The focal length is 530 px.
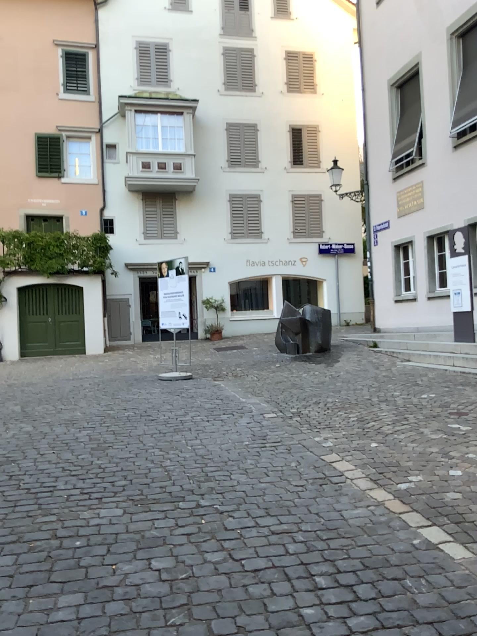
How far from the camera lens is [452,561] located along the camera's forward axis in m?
2.73

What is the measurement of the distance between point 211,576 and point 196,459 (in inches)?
78.9

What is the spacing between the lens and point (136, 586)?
2537 millimetres

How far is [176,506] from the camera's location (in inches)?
139

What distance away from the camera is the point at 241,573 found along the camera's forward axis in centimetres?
264

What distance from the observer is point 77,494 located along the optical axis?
149 inches

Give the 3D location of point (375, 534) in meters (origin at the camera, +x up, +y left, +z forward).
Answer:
(-1.30, -0.80, 3.06)

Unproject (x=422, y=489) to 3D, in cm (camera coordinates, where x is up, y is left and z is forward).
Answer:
(-124, -129, 367)

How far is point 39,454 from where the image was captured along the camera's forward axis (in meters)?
4.94

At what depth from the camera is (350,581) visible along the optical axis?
101 inches

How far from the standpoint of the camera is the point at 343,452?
4.60m

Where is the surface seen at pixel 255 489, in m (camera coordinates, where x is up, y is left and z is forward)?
(-1.30, -0.13, 3.83)

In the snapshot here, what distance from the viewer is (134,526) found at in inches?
127

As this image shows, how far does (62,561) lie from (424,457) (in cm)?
288
